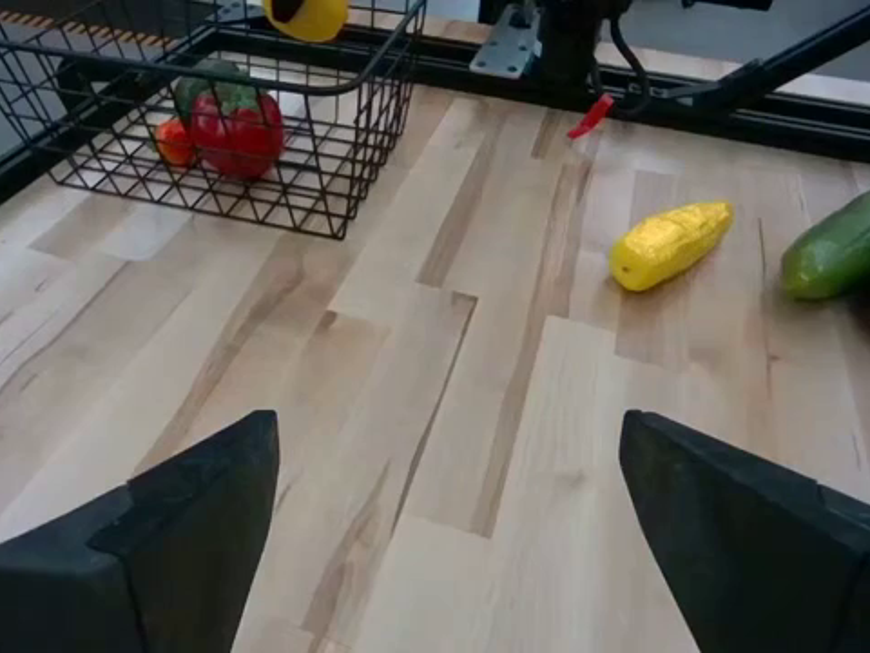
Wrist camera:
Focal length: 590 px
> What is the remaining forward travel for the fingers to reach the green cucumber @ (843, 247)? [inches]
10.6
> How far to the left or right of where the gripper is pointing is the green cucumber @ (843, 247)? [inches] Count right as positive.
+10.6
